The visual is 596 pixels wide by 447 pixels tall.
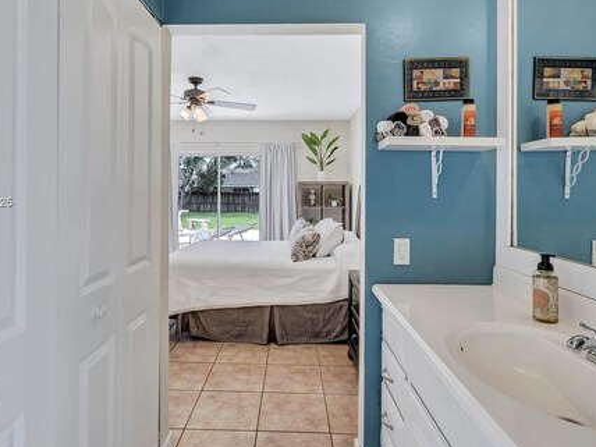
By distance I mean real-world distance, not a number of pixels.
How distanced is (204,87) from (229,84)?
330 mm

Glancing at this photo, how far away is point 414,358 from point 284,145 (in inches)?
220

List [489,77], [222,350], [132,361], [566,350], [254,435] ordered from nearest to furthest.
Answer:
[566,350] → [132,361] → [489,77] → [254,435] → [222,350]

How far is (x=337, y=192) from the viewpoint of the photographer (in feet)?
20.1

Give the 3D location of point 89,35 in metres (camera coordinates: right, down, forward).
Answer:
(-0.61, -0.55, 1.08)

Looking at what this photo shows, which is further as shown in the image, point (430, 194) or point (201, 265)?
point (201, 265)

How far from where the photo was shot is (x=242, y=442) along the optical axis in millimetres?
2158

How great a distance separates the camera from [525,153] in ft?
5.49

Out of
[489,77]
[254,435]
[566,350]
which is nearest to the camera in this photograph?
[566,350]

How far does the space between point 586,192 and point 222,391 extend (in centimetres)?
235

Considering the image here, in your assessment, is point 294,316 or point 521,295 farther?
point 294,316

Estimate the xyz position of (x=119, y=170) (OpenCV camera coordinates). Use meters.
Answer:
(-0.61, -0.18, 1.29)

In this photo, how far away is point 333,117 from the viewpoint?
20.4ft

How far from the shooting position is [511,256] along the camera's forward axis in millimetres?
1723

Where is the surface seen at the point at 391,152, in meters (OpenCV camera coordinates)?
(0.43, -0.33, 1.80)

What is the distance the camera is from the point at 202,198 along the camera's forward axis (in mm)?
6920

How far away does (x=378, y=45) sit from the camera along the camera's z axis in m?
1.76

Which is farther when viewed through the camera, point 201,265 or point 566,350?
point 201,265

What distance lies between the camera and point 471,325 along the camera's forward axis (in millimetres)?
1297

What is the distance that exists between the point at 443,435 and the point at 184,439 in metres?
1.63

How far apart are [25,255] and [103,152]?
1.49 ft

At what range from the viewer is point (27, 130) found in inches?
33.0

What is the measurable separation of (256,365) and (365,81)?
2.30 metres
